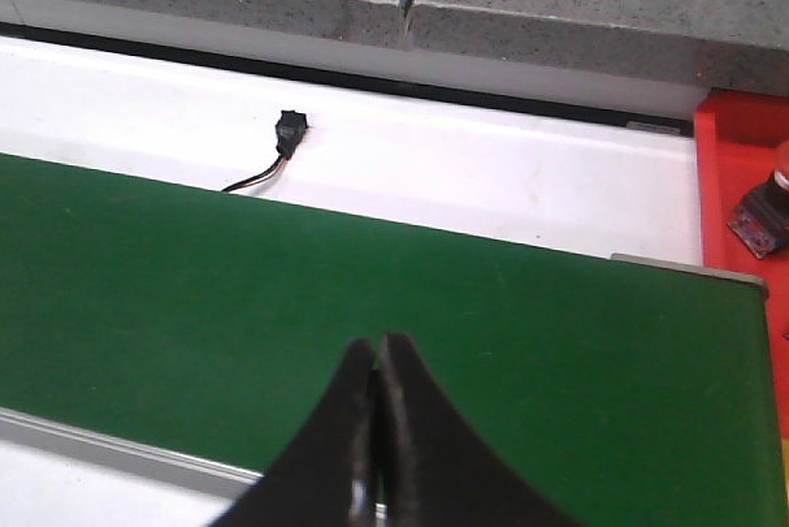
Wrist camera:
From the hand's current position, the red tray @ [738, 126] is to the right.
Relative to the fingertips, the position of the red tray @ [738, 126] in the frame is higher.
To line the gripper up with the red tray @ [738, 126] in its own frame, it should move 10.0 inches to the right and 1.3 inches down.
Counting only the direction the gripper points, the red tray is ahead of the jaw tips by 14.0 inches.
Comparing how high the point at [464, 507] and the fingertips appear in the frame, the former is lower.
